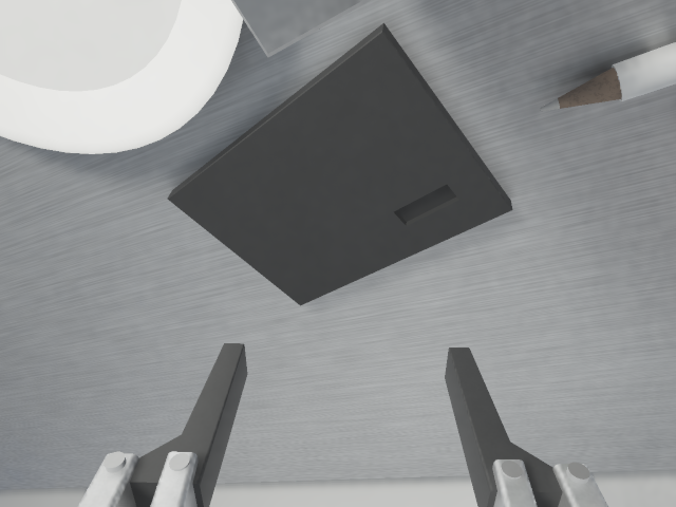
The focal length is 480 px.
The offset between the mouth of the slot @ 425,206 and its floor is 4mm.
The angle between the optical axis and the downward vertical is 46 deg.
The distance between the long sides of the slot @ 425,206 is 13mm.
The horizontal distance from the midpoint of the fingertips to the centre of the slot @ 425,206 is 48mm.
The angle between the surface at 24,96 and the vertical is 64 deg.
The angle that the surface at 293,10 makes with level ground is 0 deg.
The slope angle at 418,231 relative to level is 0 deg.
